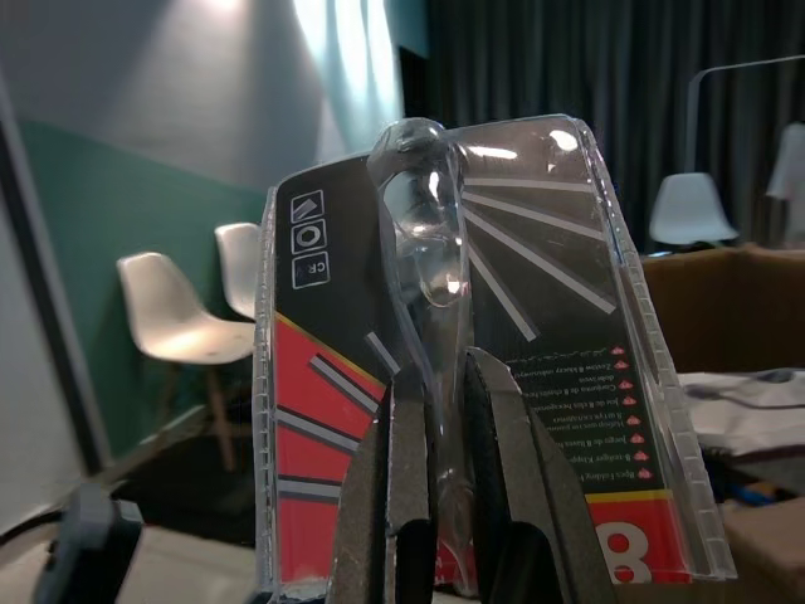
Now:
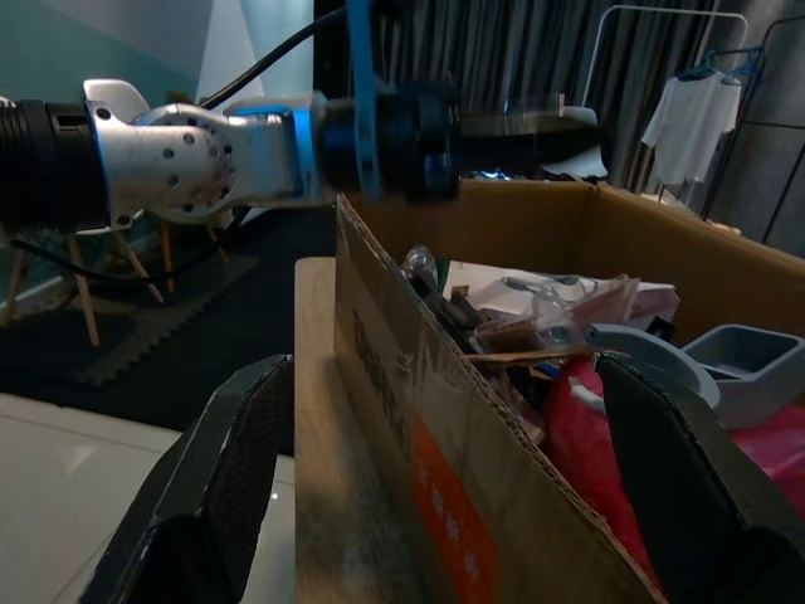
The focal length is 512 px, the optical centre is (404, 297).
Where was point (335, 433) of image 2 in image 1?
hidden
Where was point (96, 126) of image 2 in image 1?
moved
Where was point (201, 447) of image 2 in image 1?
on the gripper
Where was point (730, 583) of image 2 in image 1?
on the gripper
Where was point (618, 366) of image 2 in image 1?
on the gripper
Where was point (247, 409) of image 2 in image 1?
on the gripper
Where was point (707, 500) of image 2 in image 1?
on the gripper
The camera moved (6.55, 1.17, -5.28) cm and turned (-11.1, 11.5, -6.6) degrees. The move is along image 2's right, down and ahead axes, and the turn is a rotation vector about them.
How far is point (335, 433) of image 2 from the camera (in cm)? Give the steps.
Same point in image 1: hidden, so can't triangulate
Estimated depth ≈ 41.4 cm
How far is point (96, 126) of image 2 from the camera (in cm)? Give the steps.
Same point in image 1: it moved, so can't triangulate
Estimated depth ≈ 22.5 cm
